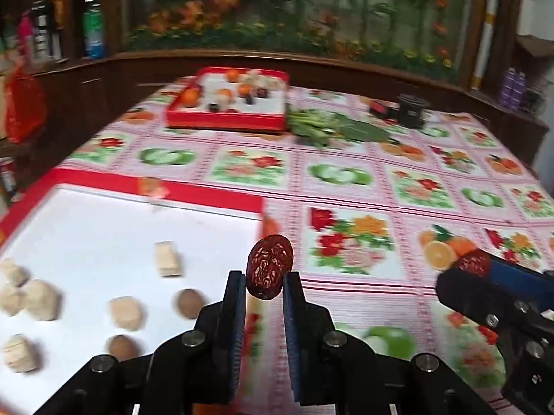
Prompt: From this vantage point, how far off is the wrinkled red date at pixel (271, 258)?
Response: 0.121m

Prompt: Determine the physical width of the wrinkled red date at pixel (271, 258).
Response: 0.017m

